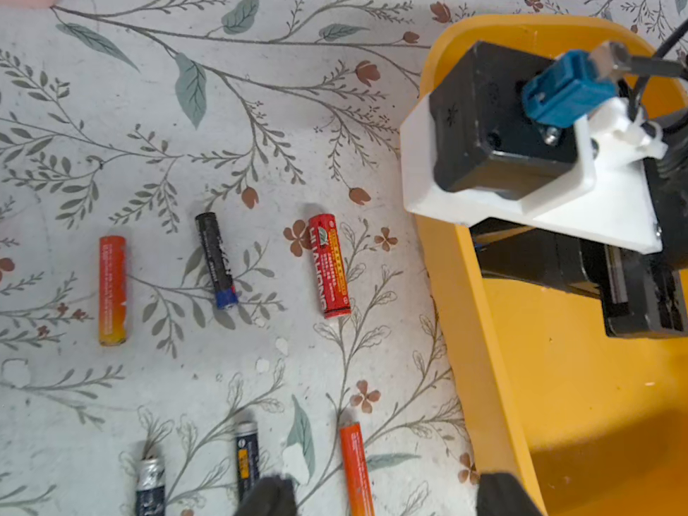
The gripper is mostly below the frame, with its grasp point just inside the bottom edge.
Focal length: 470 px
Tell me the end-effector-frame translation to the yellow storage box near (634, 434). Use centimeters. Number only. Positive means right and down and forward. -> [13.1, 12.7, 12.5]
